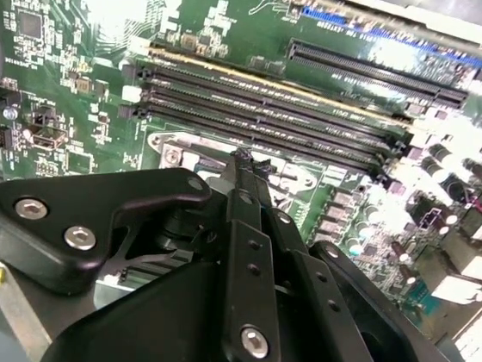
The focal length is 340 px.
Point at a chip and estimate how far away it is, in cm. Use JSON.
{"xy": [30, 21], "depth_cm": 17.4}
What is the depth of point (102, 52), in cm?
17.8
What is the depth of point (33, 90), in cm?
19.3
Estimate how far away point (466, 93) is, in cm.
16.3
